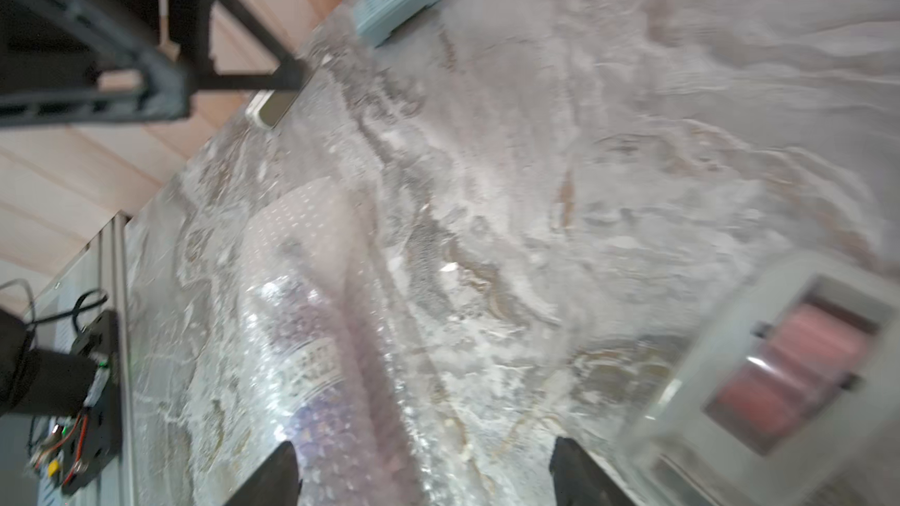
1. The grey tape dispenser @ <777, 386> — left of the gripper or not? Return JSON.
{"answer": false}
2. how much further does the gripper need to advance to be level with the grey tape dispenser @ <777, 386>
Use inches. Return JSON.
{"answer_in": 1.6}
